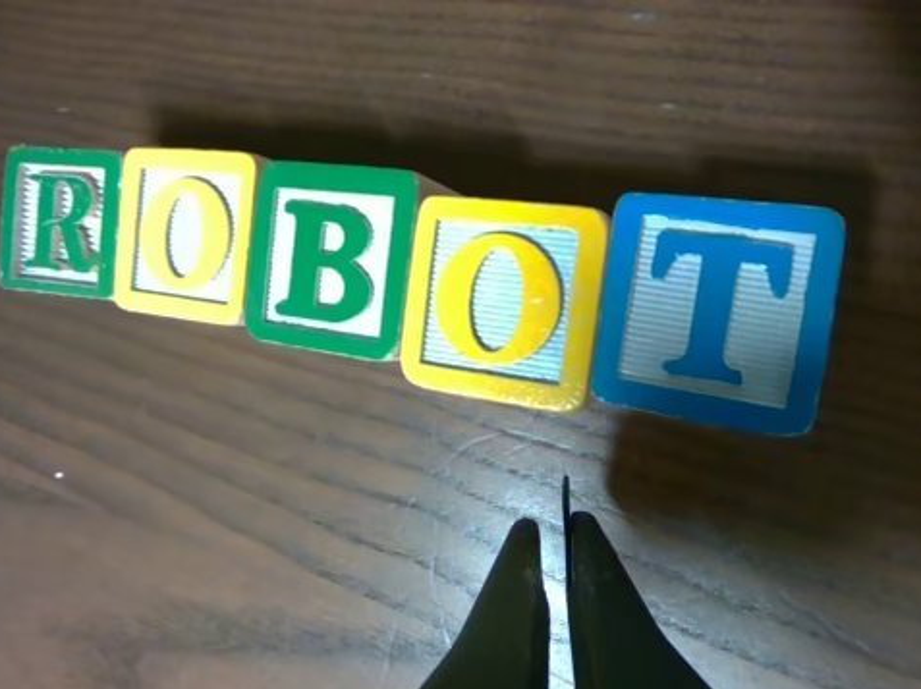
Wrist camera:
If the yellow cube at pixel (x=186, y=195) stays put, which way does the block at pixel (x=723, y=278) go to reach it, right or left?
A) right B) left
B
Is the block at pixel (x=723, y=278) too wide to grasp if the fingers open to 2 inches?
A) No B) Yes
A
